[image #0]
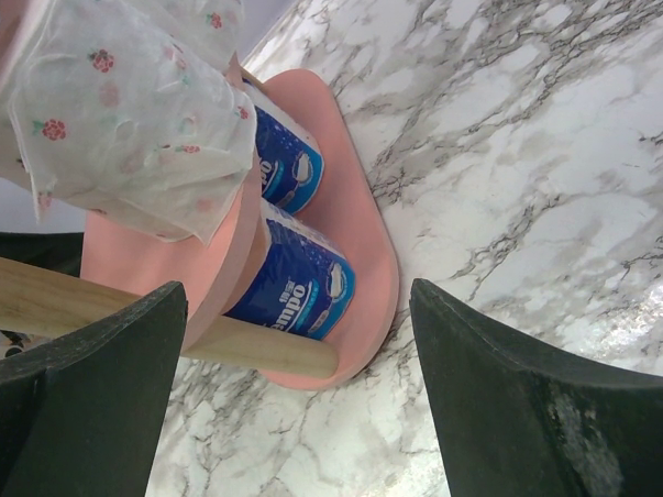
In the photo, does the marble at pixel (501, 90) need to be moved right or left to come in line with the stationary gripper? left
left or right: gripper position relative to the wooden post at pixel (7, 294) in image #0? right
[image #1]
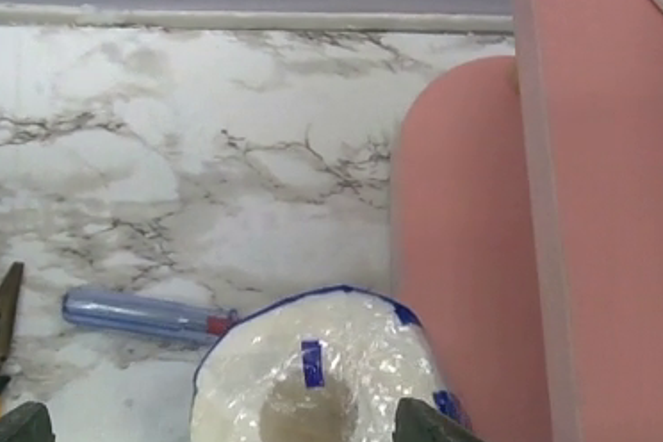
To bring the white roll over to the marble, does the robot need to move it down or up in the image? up
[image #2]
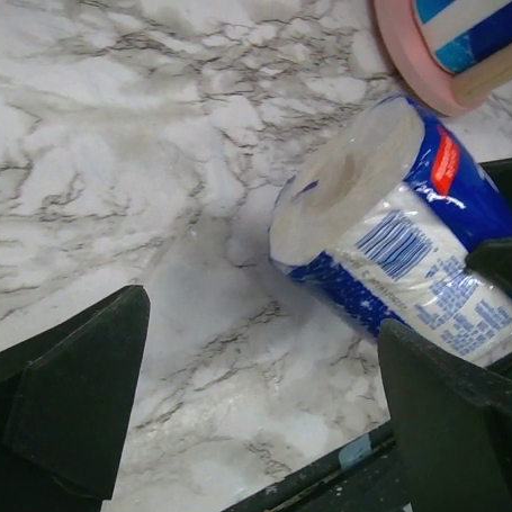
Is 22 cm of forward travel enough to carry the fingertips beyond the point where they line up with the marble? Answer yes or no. yes
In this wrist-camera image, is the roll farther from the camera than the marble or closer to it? closer
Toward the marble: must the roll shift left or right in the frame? left
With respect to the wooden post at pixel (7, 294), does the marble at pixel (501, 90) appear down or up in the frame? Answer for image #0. up
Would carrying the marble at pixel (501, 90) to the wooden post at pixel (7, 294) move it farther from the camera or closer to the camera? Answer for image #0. closer
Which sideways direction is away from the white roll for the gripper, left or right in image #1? left
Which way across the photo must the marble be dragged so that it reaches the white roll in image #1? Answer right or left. right
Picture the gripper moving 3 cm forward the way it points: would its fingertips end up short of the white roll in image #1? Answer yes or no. yes
